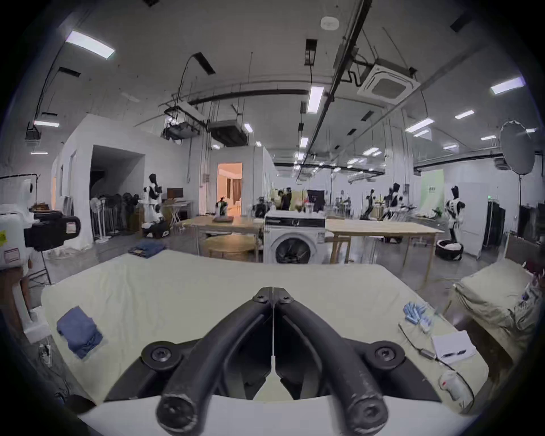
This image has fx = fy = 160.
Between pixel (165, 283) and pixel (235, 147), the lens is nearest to pixel (165, 283).
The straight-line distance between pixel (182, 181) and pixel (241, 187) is 2.5 m.
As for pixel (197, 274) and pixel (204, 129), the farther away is pixel (204, 129).
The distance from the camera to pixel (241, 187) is 6.5 m.
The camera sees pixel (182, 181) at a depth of 5.7 m.
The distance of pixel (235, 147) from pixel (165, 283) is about 6.5 m.
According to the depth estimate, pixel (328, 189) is 7.4 m from the camera.
